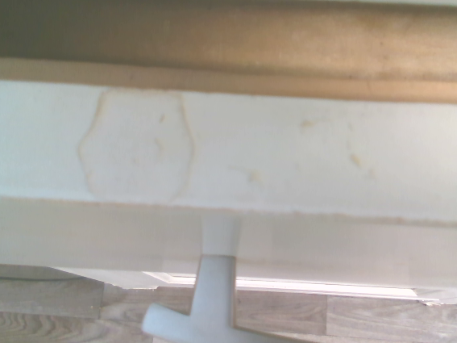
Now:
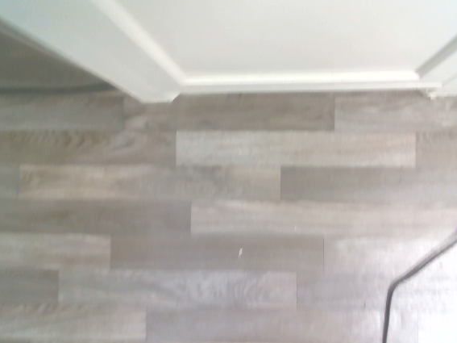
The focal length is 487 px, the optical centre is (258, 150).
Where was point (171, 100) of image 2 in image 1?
[154, 288]
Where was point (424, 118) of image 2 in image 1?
[420, 326]
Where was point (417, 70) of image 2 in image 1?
[414, 289]
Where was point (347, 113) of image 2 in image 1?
[340, 315]
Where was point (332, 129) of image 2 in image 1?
[323, 333]
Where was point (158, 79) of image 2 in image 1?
[143, 280]
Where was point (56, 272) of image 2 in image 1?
out of view
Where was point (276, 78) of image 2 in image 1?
[267, 283]
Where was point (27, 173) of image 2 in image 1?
out of view
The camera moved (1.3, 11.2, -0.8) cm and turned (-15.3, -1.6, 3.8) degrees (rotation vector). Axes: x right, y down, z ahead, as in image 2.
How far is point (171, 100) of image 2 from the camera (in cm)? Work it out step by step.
Same point in image 1: (154, 288)
Lens distortion: small
Corrected for the turn = (154, 288) rotated by (15.3, 1.6, -3.8) degrees = (177, 160)
Disparity in y = 160 - 100 = 60 px
Pixels from centre = 160 - 150 = 10 px
Depth = (focal length * move down - pixels from centre * move ahead) / disparity = (487 * 11.2 - 10 * (-0.8)) / 60 = (5454.4 - (-8)) / 60 = 5462.4 / 60 = 91.0 cm
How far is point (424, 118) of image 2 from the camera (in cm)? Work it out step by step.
Same point in image 1: (420, 326)
Lens distortion: small
Corrected for the turn = (420, 326) rotated by (15.3, 1.6, -3.8) degrees = (433, 179)
Disparity in y = 179 - 118 = 61 px
Pixels from centre = 179 - 150 = 29 px
Depth = (focal length * move down - pixels from centre * move ahead) / disparity = (487 * 11.2 - 29 * (-0.8)) / 61 = (5454.4 - (-23.2)) / 61 = 5477.6 / 61 = 89.8 cm
